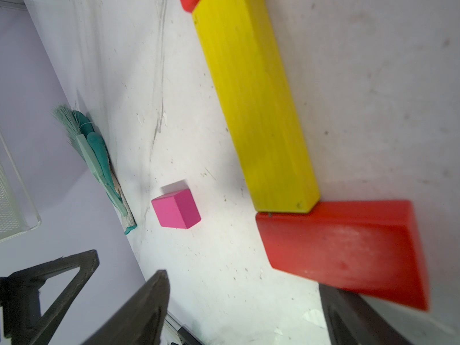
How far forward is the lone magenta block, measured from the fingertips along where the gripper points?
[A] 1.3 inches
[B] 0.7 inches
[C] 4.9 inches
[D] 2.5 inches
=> D
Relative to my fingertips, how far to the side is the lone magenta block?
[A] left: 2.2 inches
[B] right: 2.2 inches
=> A
